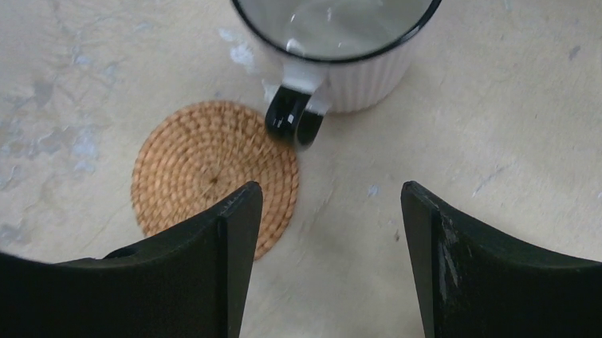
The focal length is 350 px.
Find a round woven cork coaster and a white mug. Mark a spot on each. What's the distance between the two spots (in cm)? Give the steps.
Round woven cork coaster: pixel (210, 151), depth ≈ 21.9 cm
White mug: pixel (334, 10), depth ≈ 23.1 cm
Difference across the image ≈ 12.3 cm
Depth difference = 23.1 - 21.9 = 1.2 cm
Distance = sqrt(difference across the image^2 + depth difference^2) = sqrt(12.3^2 + 1.2^2) = 12.4 cm
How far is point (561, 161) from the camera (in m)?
0.213
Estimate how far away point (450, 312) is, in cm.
8.5
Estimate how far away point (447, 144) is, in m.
0.218
